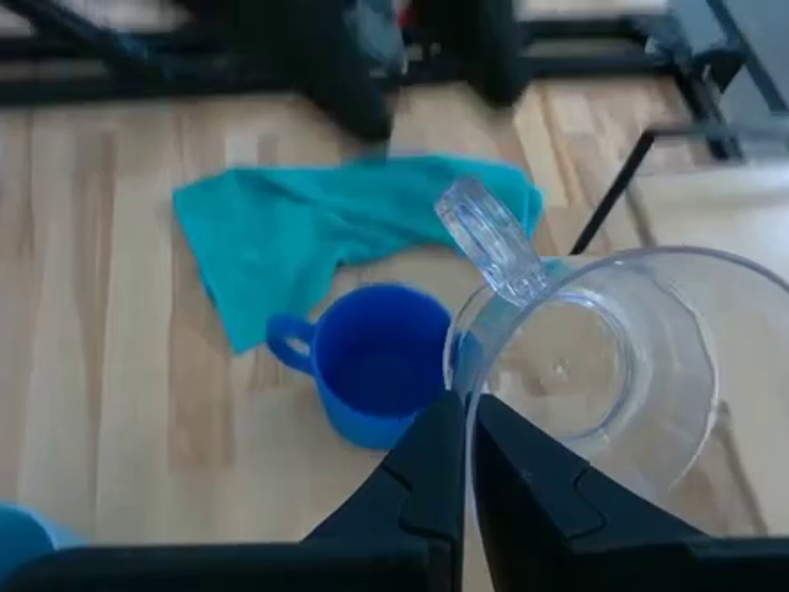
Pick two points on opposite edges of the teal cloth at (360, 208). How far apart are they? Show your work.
Real size ≈ 23.1 cm
Edge pixels: (201, 273), (480, 161)
Apparent size = sqrt((480 - 201)^2 + (273 - 161)^2) = 301 px
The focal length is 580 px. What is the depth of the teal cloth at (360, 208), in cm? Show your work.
Distance = focal length * real size / apparent size = 580 * 23.1 / 301 = 44.5 cm
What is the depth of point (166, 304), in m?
0.425
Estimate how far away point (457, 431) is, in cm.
8.7
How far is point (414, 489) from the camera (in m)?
0.068
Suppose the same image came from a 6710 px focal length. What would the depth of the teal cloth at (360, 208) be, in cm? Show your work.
Distance = focal length * real size / apparent size = 6710 * 23.1 / 301 = 515.0 cm
